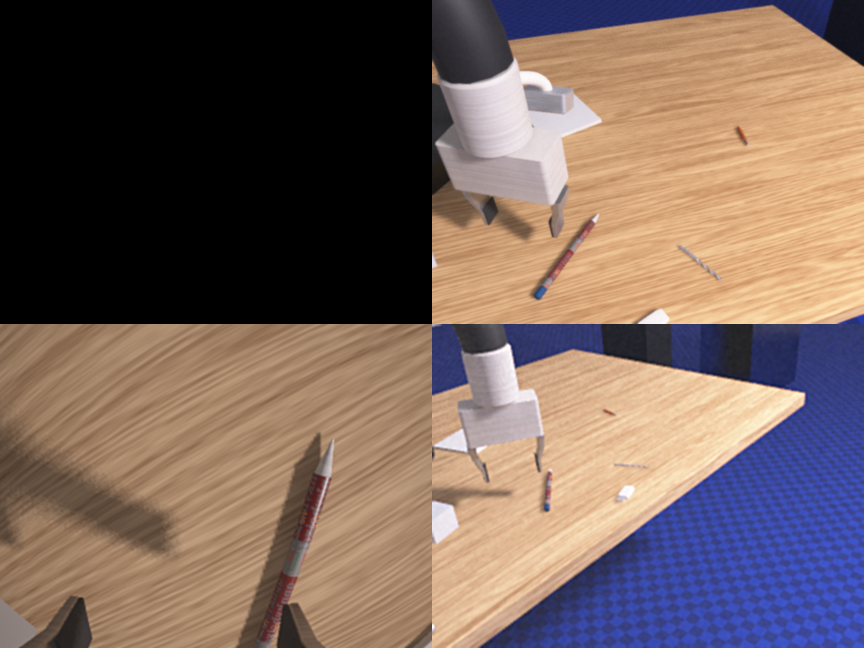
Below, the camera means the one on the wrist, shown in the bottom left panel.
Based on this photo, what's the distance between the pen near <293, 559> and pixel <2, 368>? Close to 17.2 cm.
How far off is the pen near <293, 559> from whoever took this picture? 15.5 cm.
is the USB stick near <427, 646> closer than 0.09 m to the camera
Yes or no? No.
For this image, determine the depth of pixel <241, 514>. It's about 15.7 cm away.
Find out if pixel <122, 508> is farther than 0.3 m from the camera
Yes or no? No.
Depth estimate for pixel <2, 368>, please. Its depth is about 13.5 cm.
